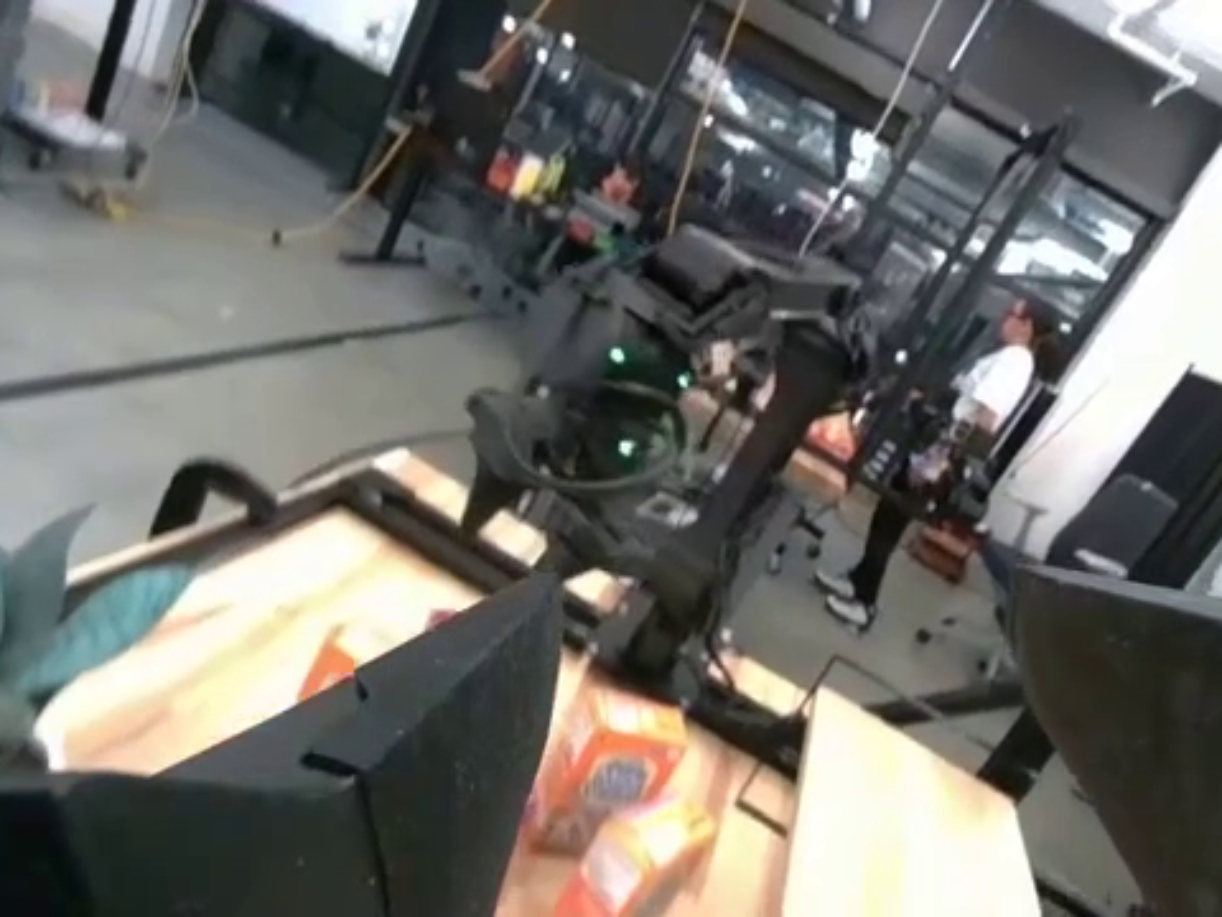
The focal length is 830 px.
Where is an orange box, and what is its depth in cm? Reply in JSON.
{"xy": [617, 747], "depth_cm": 58.2}
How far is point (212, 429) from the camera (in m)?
2.434
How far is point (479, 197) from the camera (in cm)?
463.5
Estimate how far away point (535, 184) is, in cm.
425.5
